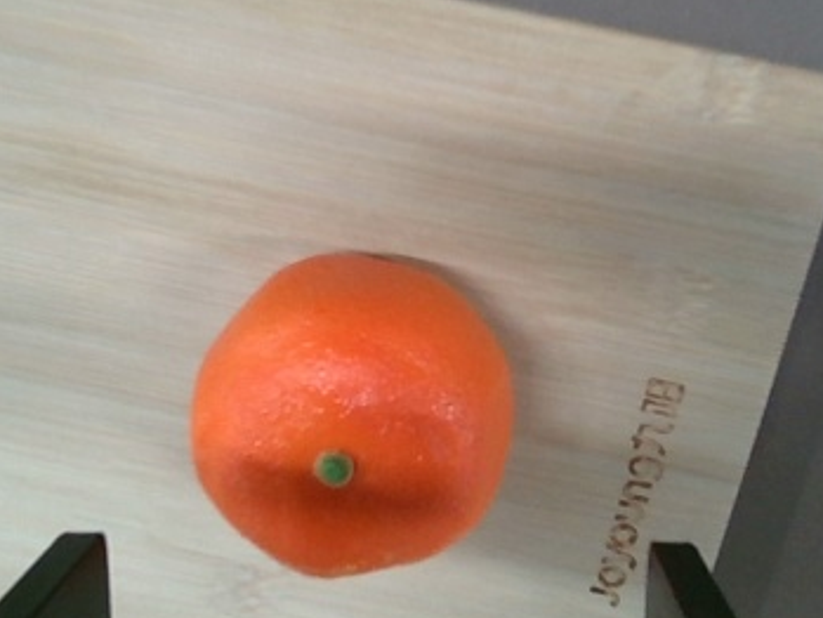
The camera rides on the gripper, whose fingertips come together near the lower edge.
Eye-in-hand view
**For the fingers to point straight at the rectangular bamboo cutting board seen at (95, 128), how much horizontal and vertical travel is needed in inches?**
3.1 in left / 3.4 in up

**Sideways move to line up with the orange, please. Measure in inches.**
0.3 in left

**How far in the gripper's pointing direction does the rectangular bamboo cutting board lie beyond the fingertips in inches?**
3.1 in

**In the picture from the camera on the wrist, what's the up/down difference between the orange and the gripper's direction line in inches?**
1.2 in up

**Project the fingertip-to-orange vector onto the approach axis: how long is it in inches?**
1.1 in

